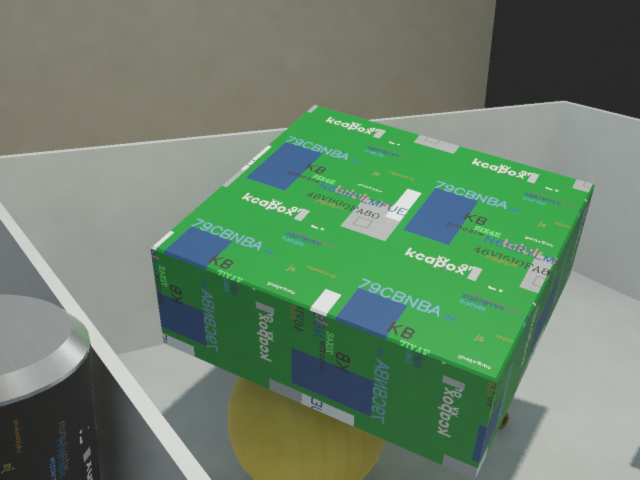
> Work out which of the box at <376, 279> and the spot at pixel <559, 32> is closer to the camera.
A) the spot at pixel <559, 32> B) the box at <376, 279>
B)
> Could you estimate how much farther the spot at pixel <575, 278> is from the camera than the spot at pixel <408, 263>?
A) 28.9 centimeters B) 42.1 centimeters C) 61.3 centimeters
A)
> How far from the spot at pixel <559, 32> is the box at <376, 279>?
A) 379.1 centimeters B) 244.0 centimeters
A)
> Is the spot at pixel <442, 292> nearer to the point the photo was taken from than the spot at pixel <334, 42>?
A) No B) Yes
B)
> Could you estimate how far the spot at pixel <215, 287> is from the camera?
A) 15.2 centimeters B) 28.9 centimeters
B)
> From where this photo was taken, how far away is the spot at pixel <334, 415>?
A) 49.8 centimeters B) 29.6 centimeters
B)
